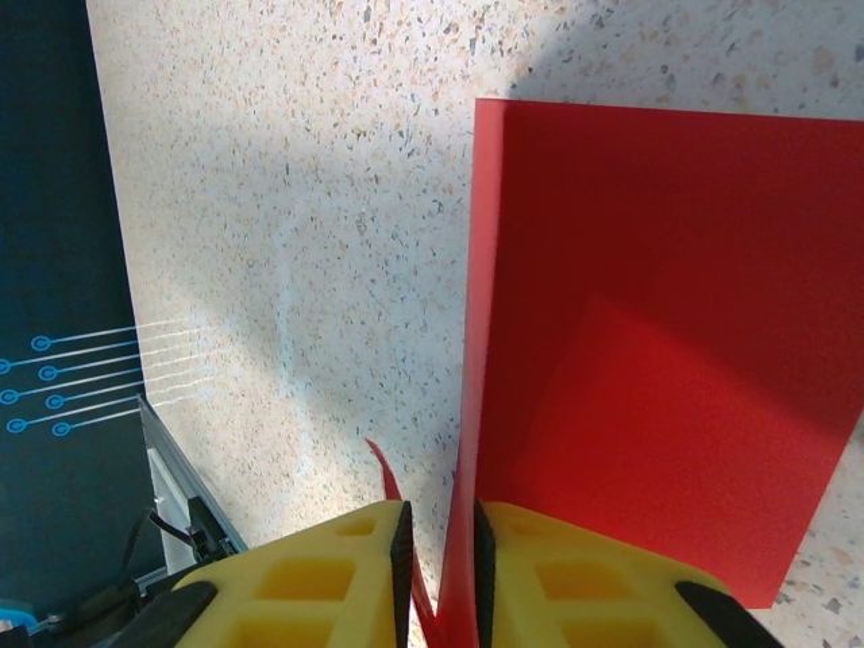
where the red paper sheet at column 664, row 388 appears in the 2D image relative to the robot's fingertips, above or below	Above.
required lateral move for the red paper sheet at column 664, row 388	Right.
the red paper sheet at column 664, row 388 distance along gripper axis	2.4cm.
